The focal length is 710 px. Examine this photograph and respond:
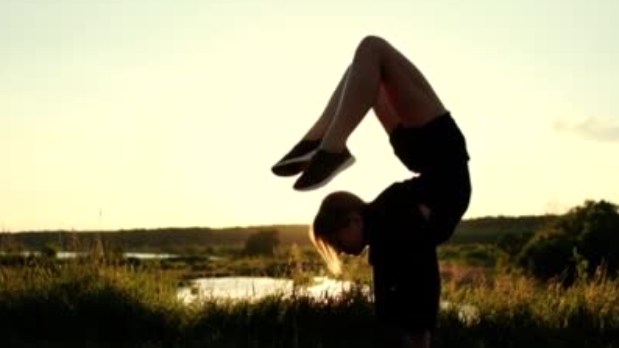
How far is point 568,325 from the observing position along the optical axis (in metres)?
6.13

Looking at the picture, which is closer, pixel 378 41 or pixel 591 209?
pixel 378 41

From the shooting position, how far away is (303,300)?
630 centimetres

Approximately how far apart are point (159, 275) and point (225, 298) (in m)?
1.72

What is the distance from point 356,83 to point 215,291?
3.38 metres

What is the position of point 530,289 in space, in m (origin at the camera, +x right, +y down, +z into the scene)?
(2.68, 1.39, 8.49)

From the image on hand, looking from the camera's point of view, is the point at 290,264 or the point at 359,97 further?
the point at 290,264

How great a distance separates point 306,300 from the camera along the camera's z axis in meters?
6.31

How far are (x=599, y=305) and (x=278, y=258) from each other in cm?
346

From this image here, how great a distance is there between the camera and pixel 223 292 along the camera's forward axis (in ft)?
22.2

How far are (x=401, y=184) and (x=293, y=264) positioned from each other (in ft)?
10.4

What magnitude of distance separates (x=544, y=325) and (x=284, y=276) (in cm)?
272

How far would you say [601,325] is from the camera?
19.9 feet

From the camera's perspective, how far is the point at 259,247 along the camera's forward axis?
59.5 meters

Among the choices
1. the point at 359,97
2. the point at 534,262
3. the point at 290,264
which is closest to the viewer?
the point at 359,97

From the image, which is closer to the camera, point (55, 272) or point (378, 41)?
point (378, 41)

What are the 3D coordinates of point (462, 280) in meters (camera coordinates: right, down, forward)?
(2.34, 1.62, 10.77)

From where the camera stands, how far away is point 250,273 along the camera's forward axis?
8.83 m

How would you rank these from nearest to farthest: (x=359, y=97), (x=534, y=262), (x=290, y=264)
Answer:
(x=359, y=97) < (x=290, y=264) < (x=534, y=262)

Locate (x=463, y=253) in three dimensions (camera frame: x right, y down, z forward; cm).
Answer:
(1269, 653, 5791)

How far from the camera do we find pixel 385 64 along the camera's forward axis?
4.44 meters

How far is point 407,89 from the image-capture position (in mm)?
4510

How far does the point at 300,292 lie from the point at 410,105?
2.69m
